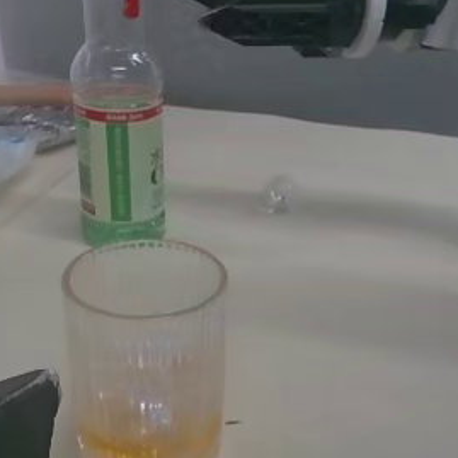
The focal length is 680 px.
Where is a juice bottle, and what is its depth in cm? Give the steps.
Position in the image: (120, 101)
Edges: (72, 94), (161, 92)
Apparent span = √((161 − 72)² + (94 − 92)²) = 89 px
Physical span ≈ 5.8 cm
Depth = focal length × physical span ÷ apparent span = 680 × 5.8 ÷ 89 = 44.3 cm
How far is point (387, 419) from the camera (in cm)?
34.1
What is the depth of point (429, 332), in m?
0.41
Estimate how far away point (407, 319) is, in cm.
42.1
